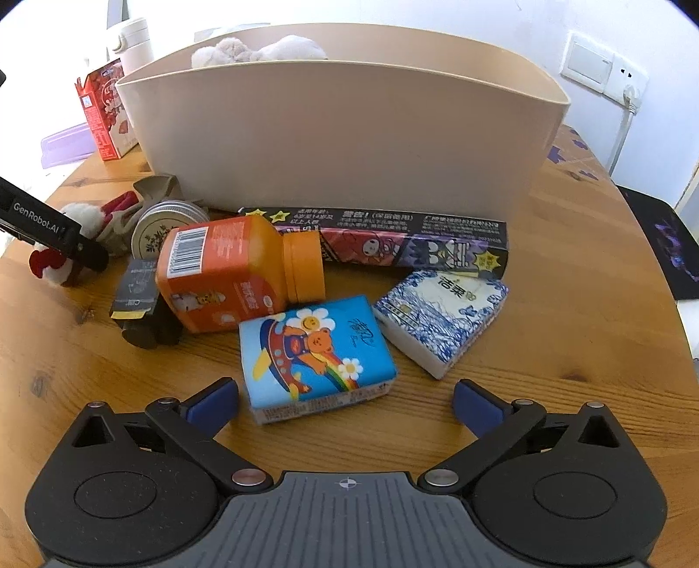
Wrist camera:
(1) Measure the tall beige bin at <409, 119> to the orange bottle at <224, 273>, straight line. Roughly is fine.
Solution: Approx. 4 inches.
